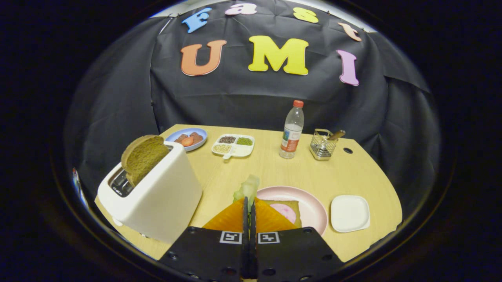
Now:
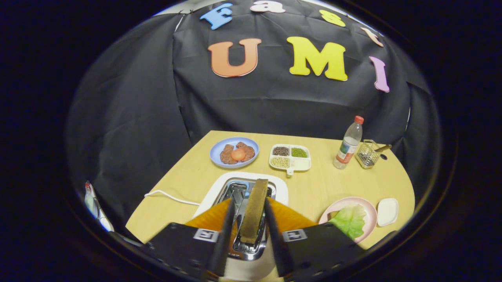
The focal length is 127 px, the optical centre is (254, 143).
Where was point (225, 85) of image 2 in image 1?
[191, 83]
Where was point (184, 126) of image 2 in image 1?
[154, 120]
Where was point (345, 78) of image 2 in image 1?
[305, 72]
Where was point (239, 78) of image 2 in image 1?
[203, 77]
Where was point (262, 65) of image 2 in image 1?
[224, 64]
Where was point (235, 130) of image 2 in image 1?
[197, 123]
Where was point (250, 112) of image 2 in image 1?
[211, 107]
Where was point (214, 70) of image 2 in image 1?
[182, 70]
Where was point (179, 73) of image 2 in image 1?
[154, 73]
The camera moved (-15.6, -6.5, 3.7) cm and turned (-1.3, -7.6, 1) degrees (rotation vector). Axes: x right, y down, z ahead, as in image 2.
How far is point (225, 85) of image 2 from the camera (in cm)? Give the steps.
Match in image 1: (191, 83)
Lens distortion: too large to triangulate
Depth by eye: about 63.3 cm
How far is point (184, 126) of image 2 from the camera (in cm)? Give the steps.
Match in image 1: (154, 120)
Lens distortion: too large to triangulate
Depth by eye: about 72.1 cm
